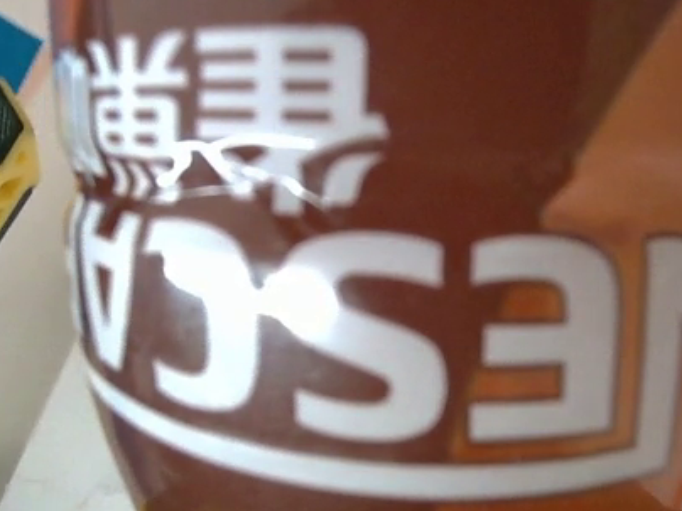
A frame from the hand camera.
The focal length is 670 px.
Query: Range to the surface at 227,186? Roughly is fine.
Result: Approximately 0.05 metres.
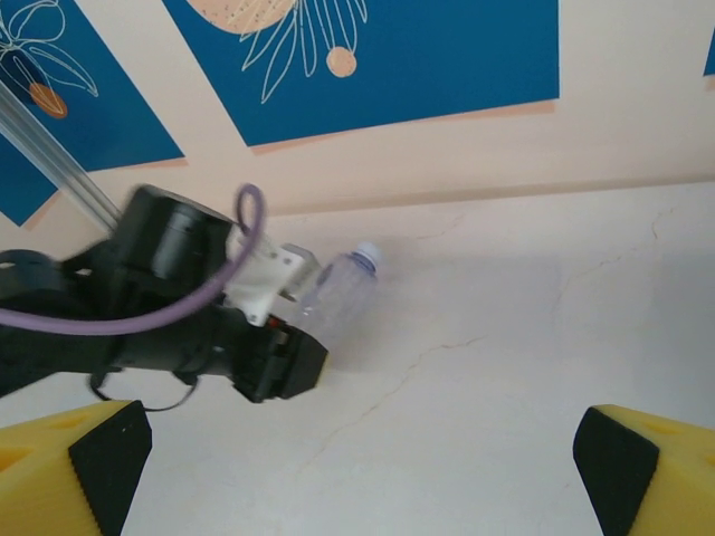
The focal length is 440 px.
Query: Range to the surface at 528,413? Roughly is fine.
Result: Approximately 0.39 metres.
